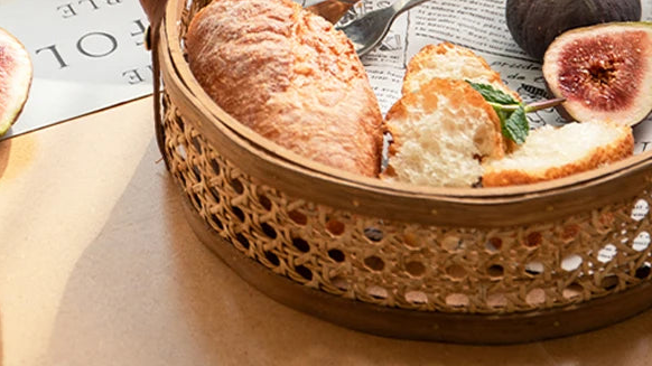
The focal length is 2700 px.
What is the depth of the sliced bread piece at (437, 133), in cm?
98.4
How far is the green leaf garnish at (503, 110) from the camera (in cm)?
99.5
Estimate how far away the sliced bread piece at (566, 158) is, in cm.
97.8
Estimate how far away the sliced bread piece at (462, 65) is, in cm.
102.6
